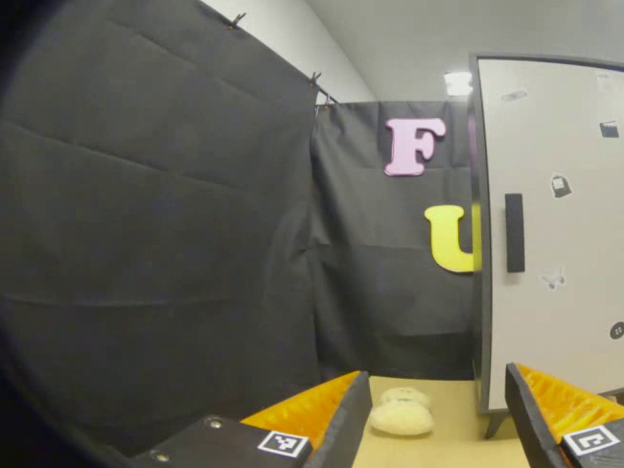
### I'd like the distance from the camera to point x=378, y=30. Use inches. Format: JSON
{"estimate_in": 97.9}

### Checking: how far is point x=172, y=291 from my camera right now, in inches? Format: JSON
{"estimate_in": 32.8}

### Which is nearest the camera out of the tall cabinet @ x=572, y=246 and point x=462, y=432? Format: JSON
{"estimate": "tall cabinet @ x=572, y=246"}

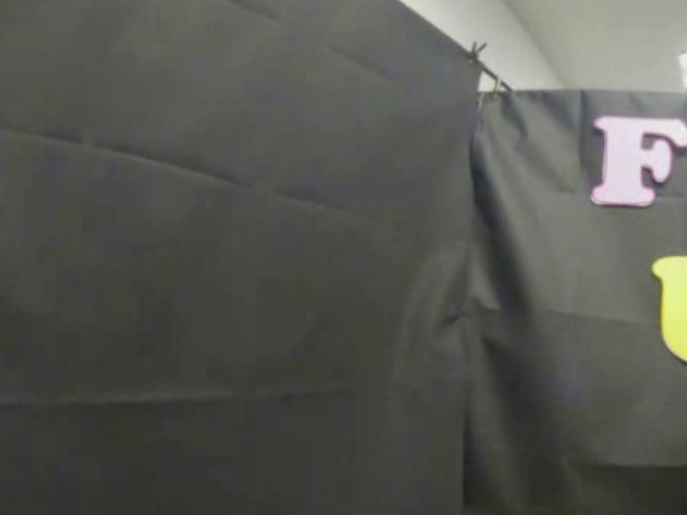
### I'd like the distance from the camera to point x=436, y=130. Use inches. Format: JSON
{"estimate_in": 55.5}

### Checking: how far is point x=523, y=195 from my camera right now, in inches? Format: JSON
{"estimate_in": 55.5}

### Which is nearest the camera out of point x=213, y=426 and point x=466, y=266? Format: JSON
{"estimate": "point x=213, y=426"}

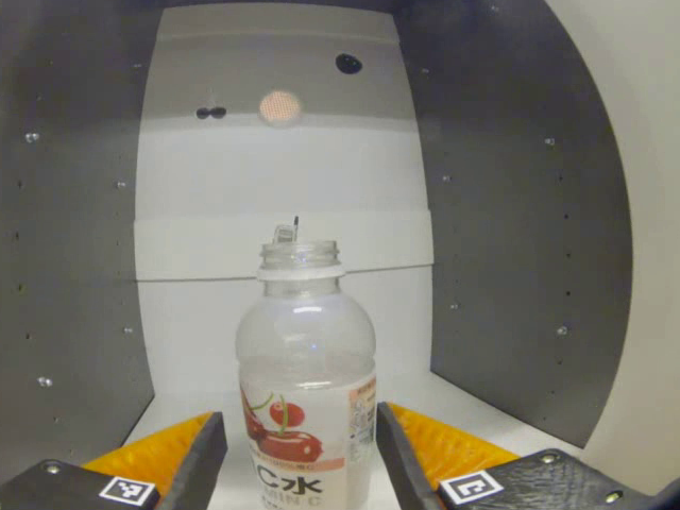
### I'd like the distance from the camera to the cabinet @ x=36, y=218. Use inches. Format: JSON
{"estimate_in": 5.7}

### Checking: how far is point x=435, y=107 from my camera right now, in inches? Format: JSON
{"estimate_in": 15.0}

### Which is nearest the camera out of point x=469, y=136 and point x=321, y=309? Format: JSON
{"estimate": "point x=321, y=309"}

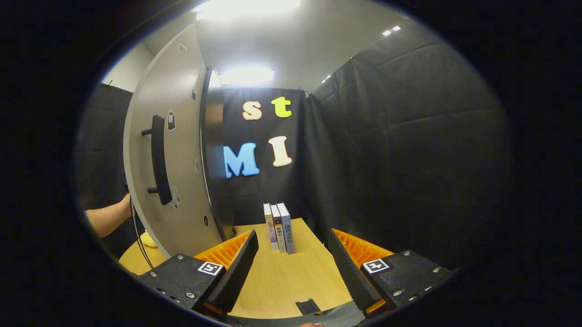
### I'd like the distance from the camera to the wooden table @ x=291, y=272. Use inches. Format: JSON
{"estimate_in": 8.7}

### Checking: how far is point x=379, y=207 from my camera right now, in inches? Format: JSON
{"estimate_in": 13.3}

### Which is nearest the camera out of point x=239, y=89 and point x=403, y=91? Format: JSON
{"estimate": "point x=403, y=91"}

